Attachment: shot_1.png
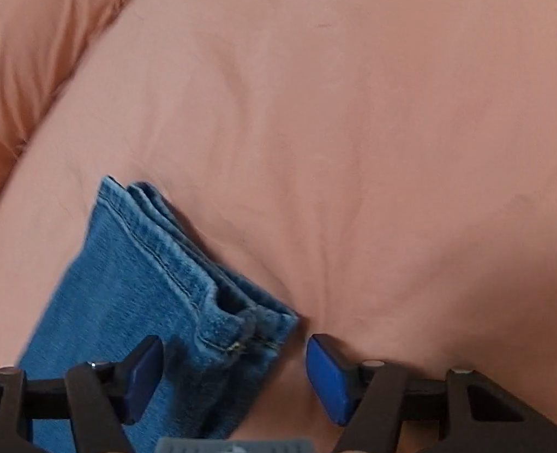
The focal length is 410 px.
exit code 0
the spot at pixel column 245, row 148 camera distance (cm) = 19.0
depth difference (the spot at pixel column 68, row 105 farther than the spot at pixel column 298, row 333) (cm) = 34.6
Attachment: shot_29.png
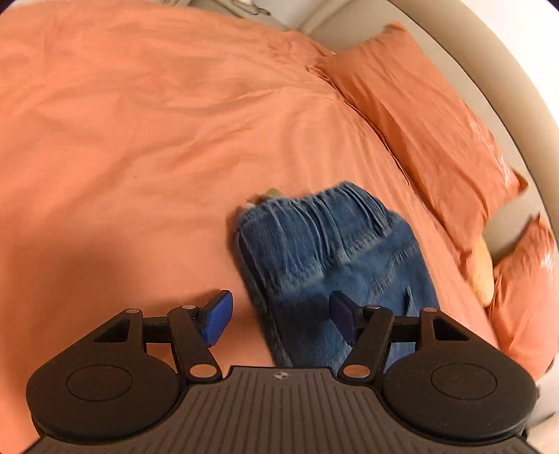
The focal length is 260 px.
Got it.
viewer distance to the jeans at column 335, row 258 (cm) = 17.3
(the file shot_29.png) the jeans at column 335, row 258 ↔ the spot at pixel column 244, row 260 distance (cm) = 6.1
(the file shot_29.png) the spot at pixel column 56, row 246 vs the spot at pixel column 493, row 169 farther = spot at pixel column 493, row 169
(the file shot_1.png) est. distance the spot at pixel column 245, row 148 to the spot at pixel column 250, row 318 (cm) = 9.2
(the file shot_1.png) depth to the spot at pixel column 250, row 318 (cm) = 12.6
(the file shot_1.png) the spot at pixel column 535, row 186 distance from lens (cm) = 10.0
